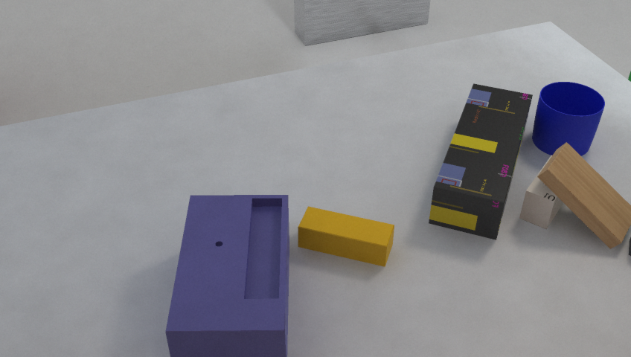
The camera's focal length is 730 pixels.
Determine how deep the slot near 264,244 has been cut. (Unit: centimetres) 1.1
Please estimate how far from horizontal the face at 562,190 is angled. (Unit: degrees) 89
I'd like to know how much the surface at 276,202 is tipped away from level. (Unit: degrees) 88
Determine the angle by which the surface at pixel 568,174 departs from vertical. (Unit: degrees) 59
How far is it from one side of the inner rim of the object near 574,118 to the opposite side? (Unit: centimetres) 7.2
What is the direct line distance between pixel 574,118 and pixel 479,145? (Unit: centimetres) 12.3
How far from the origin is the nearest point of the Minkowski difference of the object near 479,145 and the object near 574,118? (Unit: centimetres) 0.8
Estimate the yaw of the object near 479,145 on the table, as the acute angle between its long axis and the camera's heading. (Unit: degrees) 20
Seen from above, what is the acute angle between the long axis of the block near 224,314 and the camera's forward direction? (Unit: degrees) 1
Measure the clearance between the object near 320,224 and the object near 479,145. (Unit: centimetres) 5.3
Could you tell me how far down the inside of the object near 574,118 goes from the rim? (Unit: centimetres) 5.7
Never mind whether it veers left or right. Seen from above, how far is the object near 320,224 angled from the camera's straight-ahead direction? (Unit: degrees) 72
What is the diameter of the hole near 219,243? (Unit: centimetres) 0.7
